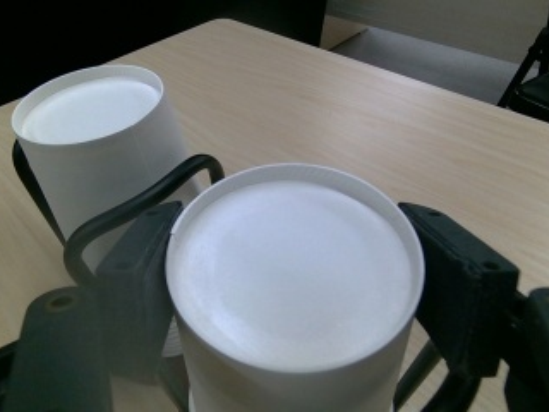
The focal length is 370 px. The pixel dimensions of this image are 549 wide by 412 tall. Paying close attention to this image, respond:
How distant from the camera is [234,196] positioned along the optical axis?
0.092 metres

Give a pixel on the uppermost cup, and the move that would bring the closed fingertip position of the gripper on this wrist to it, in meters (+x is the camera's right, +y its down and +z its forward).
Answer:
[294,275], offset (0.001, 0.008, -0.036)

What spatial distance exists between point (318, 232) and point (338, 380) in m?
0.031

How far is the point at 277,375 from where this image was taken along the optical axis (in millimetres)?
63

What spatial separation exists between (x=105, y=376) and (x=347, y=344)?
0.040 meters

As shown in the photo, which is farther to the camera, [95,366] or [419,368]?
[419,368]

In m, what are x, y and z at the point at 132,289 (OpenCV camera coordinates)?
(-0.026, 0.015, 0.066)

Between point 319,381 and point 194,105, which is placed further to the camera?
point 194,105

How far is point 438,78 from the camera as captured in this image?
1.700 metres

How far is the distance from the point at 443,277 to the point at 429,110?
0.356 meters

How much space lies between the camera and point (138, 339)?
6.9 cm

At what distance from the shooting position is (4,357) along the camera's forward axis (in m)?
0.060

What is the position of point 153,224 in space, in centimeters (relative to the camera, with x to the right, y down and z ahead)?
(-2.8, 0.4, 8.6)

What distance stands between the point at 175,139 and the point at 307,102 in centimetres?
29.3

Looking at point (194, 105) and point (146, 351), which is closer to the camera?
point (146, 351)

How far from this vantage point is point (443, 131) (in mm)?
368

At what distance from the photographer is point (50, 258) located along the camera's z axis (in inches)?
10.57

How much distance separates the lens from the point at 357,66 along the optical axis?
467 millimetres
